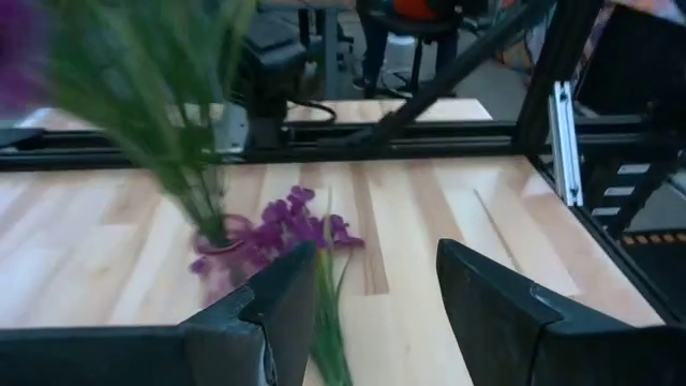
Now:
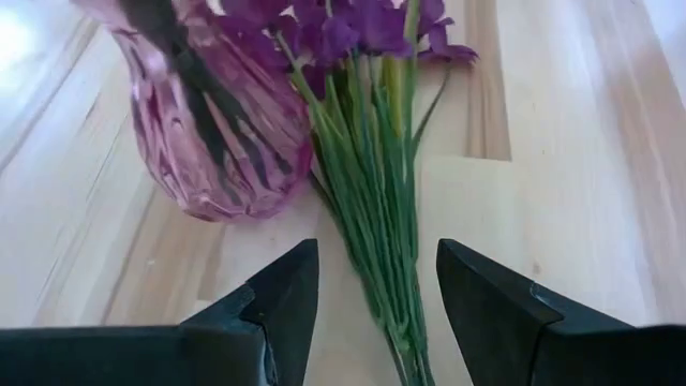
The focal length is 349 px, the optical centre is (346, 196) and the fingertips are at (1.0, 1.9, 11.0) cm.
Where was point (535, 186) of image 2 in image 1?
[402, 305]
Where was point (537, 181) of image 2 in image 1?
[403, 303]
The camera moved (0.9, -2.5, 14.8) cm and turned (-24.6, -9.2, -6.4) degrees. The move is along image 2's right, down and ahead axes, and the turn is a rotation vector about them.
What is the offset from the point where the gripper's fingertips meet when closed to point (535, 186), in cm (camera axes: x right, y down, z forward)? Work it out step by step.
In image 1: (402, 305)
Lens distortion: small
Without the rotation = (402, 305) rotated by (24.6, 9.2, 6.4) degrees = (454, 161)
Shift in x = 454 - 535 = -81 px
Pixels from centre = 454 - 346 = 108 px
Depth = (focal length * move right - pixels from centre * move ahead) / shift = (349 * 0.9 - 108 * 14.8) / (-81) = (314.1 - 1598.4) / (-81) = -1284.3 / (-81) = 15.9 cm
Right of the camera = (x - centre x) * depth / focal length = (535 - 346) * 15.9 / 349 = 8.6 cm
Down from the camera = (y - centre y) * depth / focal length = (186 - 196) * 15.9 / 349 = -0.5 cm
From the fingertips = (right, down, depth) - fingertips = (8.6, -0.5, 15.9) - (1.0, 1.9, 11.0) = (7.6, -2.4, 4.9) cm
Between the fingers? no
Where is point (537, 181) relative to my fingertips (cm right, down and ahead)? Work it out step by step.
In image 1: (403, 303)
Lens distortion: small
Without the rotation = (403, 303) rotated by (24.6, 9.2, 6.4) degrees = (456, 160)
Shift in x = 456 - 537 = -81 px
Pixels from centre = 456 - 346 = 110 px
Depth = (focal length * move right - pixels from centre * move ahead) / shift = (349 * 0.9 - 110 * 14.8) / (-81) = (314.1 - 1628) / (-81) = -1313.9 / (-81) = 16.2 cm
Right of the camera = (x - centre x) * depth / focal length = (537 - 346) * 16.2 / 349 = 8.9 cm
Down from the camera = (y - centre y) * depth / focal length = (181 - 196) * 16.2 / 349 = -0.7 cm
From the fingertips = (right, down, depth) - fingertips = (8.9, -0.7, 16.2) - (1.0, 1.9, 11.0) = (7.9, -2.6, 5.2) cm
Between the fingers? no
